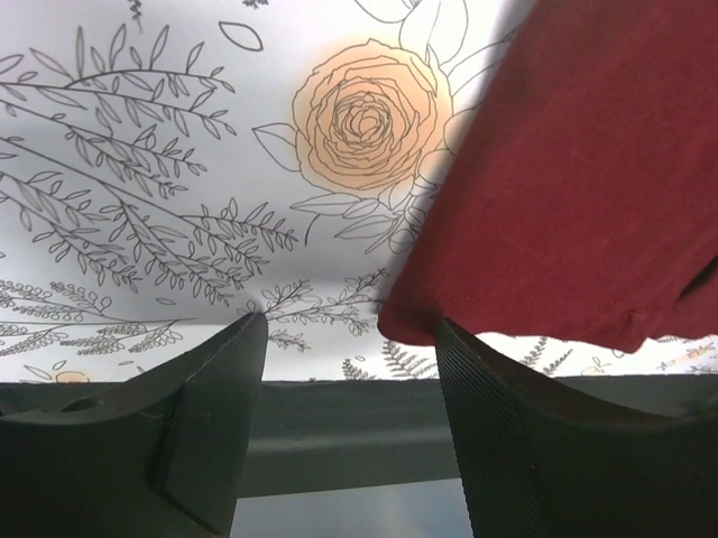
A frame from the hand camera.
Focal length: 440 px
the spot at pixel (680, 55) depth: 10.7 cm
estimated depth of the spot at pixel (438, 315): 15.8 cm
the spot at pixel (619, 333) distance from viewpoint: 18.5 cm
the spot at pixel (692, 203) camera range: 14.2 cm
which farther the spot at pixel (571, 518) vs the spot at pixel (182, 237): the spot at pixel (182, 237)
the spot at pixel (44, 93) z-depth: 9.2 cm
